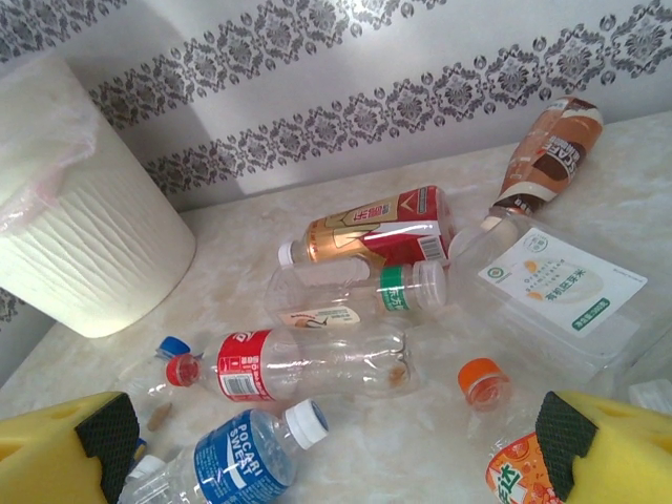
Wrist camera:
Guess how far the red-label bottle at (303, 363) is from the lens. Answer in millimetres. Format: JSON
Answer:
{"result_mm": 325}
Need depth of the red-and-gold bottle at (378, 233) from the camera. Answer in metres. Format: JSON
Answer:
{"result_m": 0.380}
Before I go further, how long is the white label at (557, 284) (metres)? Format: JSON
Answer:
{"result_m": 0.083}
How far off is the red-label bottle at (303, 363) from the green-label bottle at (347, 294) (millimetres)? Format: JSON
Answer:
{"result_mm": 78}
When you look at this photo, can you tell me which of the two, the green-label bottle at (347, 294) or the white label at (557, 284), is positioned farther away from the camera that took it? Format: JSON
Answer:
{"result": "green-label bottle"}
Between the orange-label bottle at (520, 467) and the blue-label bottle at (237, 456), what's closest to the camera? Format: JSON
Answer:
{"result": "orange-label bottle"}
